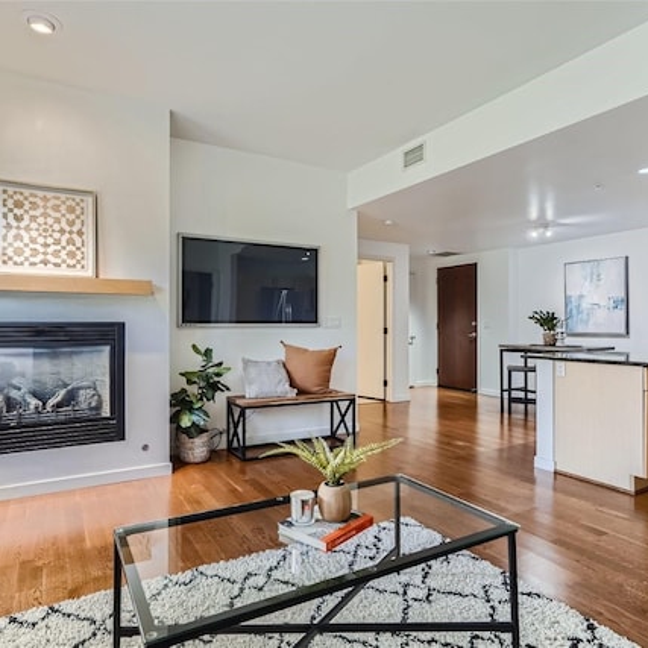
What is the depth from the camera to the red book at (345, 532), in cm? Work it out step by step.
Edge pixels: (324, 547), (373, 517)
Actual size across the line of sight ~ 19.4 cm
Apparent size = sqrt((373 - 324)**2 + (547 - 517)**2) = 57 px
Focal length ~ 470 px
Depth = focal length * actual size / apparent size = 470 * 19.4 / 57 = 160.0 cm
